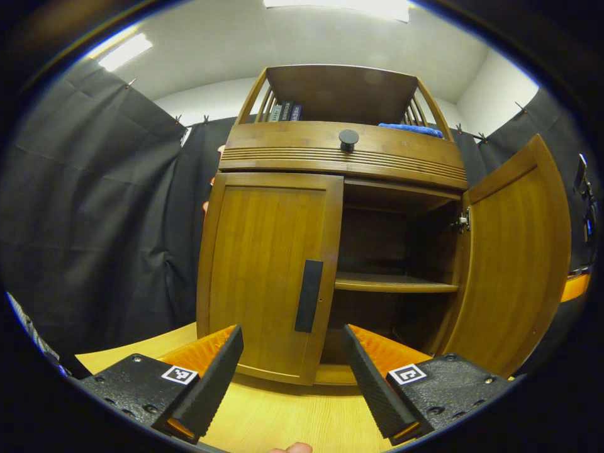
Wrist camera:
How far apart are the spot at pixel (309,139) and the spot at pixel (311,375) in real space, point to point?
~54 cm.
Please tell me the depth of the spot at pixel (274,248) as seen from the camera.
~35 cm.
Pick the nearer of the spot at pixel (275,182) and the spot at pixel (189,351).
The spot at pixel (189,351).
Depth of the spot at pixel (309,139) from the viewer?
~38 cm.
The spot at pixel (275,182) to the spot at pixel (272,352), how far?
~37 cm.
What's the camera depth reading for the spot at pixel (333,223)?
~34 cm.
